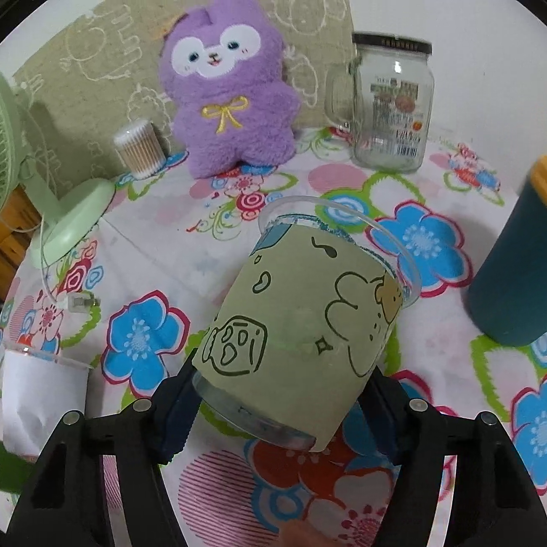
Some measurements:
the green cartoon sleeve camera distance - 2.8 in
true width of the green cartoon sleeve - 2.2 in
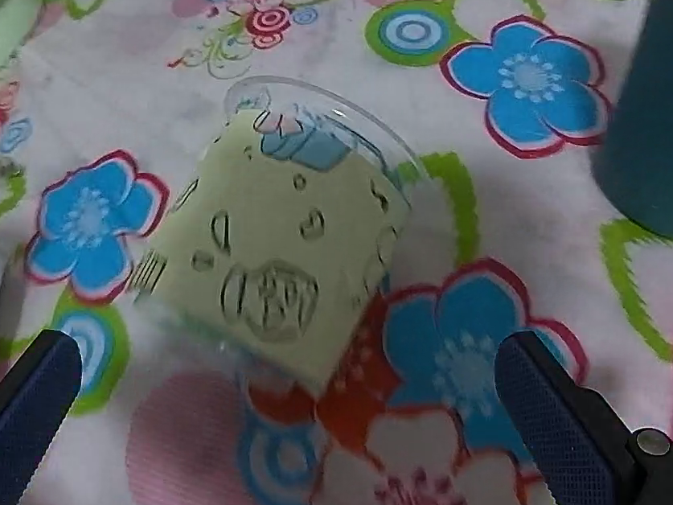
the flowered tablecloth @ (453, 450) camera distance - 5.3 in
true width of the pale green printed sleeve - 2.3 in
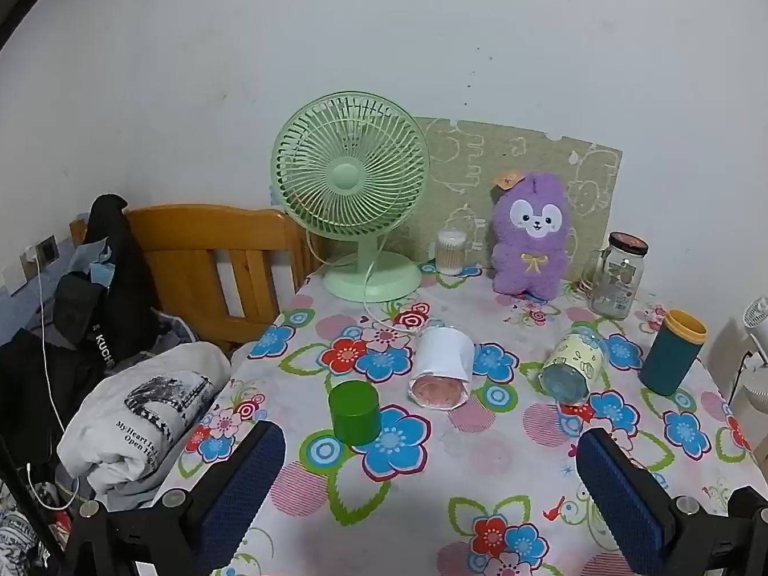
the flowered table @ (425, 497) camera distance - 11.7 in
